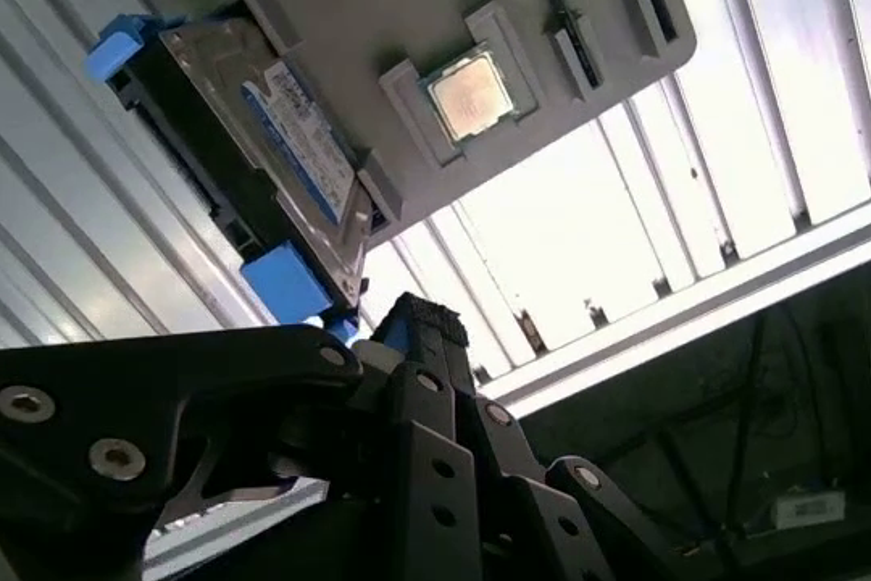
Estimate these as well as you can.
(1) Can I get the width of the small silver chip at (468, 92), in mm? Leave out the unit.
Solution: 33
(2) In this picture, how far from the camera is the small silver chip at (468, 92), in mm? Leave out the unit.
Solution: 306
